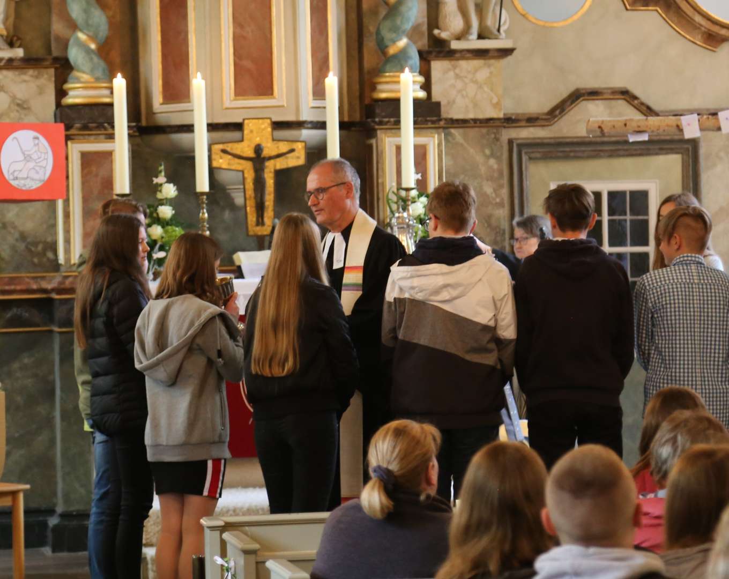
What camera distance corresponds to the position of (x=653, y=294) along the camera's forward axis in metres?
7.66

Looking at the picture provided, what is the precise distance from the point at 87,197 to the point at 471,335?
5.68 m

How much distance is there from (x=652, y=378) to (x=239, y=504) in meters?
3.57

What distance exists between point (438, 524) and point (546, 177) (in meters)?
8.89

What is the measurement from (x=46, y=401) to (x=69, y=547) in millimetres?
825

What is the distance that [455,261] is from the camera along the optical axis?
7205mm

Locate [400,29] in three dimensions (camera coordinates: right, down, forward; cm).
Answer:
(21, -149, 1285)

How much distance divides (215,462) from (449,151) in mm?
5423

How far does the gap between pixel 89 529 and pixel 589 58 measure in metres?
6.42

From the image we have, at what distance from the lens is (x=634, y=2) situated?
14.0 meters

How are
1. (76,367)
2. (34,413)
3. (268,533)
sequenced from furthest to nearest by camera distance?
(34,413) → (76,367) → (268,533)

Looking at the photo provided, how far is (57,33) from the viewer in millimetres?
12829

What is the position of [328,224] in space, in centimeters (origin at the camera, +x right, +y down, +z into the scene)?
(-13, -23, 813)

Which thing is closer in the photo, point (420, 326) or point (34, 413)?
point (420, 326)

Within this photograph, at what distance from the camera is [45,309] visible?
40.2ft

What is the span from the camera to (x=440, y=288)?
23.5 feet

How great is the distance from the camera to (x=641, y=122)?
12225 millimetres

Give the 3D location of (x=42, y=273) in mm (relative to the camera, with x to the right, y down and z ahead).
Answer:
(-1796, -91, 12474)

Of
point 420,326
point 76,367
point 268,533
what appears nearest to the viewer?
point 268,533

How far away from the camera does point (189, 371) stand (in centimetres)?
791

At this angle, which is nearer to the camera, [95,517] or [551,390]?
[551,390]

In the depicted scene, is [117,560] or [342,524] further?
[117,560]

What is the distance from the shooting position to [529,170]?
1385 centimetres
